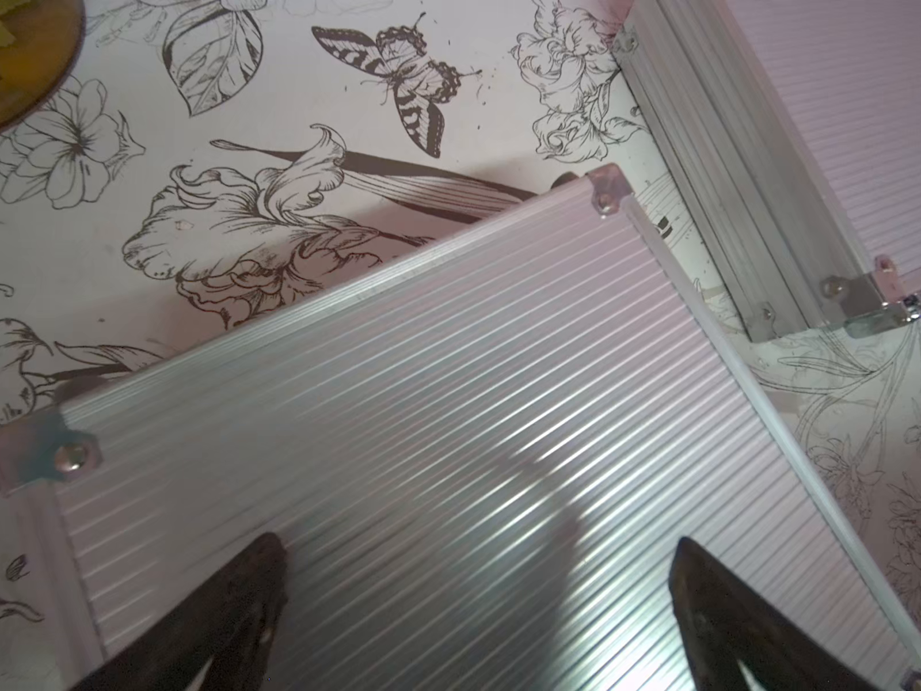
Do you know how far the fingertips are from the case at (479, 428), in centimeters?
3.4
